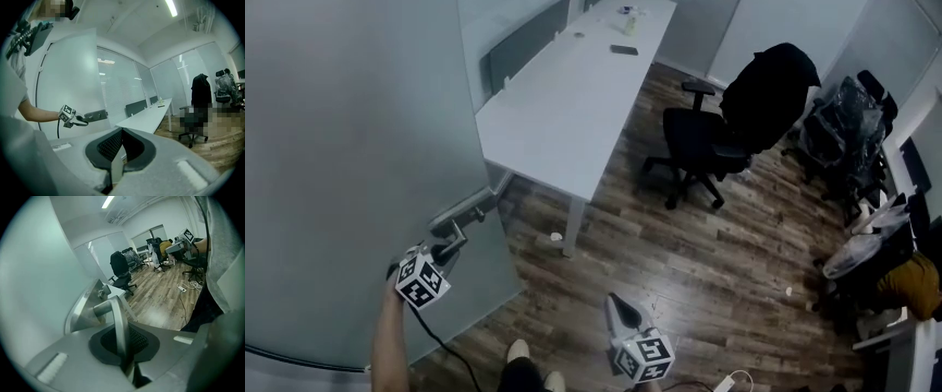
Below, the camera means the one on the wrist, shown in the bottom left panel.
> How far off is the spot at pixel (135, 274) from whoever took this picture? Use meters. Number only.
2.53
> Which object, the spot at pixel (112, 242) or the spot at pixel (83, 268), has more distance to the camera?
spot at pixel (112, 242)
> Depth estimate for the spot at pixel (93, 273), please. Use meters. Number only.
2.33
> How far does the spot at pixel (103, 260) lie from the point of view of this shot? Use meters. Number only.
2.41
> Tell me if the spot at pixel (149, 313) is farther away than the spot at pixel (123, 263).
Nope.
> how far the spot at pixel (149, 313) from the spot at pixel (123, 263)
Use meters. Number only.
1.30
